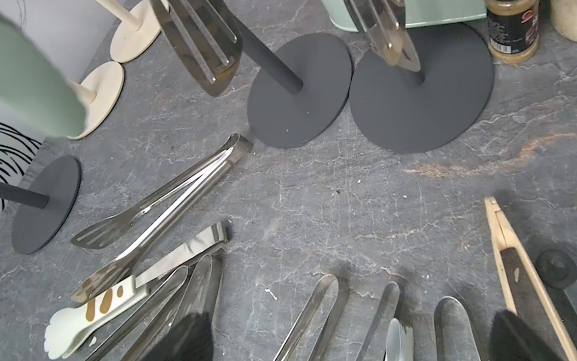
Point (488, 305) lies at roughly 9.6 inches from the camera.
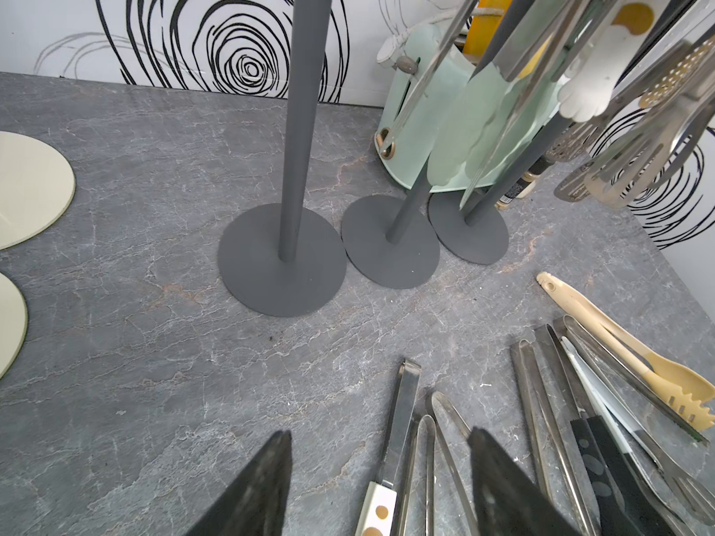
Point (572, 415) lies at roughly 13.7 inches from the camera.
